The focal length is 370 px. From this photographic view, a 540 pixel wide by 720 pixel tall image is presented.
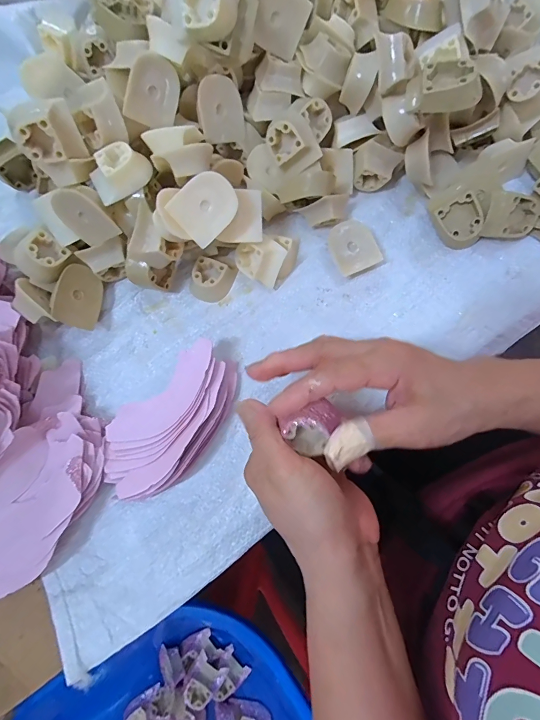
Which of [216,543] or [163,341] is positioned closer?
[216,543]

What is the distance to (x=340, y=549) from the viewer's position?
0.20 metres

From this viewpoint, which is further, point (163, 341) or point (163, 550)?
point (163, 341)

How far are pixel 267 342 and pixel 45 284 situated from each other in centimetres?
20.9

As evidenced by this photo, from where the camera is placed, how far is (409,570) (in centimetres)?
30.8

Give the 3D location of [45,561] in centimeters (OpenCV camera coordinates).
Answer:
(-17.6, 15.8, 28.8)

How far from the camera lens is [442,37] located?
1.013 ft

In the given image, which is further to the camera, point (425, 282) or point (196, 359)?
point (425, 282)

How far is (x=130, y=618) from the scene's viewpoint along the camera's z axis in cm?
29.4

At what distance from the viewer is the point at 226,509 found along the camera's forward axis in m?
0.32

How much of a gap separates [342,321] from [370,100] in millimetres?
193

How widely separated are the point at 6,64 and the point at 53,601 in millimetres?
543

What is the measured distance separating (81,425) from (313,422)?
208 mm

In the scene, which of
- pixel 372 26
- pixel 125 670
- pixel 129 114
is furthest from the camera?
pixel 125 670

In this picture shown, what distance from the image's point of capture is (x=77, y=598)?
0.30m

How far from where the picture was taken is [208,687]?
44.2cm

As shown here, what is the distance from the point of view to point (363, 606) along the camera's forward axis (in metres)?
0.20

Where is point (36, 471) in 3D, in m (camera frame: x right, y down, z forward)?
(-0.197, 0.094, 0.311)

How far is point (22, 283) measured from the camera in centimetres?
32.0

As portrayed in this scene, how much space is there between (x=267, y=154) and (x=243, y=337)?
0.573ft

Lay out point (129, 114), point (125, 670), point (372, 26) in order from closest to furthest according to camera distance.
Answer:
point (129, 114) < point (372, 26) < point (125, 670)

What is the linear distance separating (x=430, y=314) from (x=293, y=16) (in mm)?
276

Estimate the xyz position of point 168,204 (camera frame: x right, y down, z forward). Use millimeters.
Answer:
(-77, -118, 279)
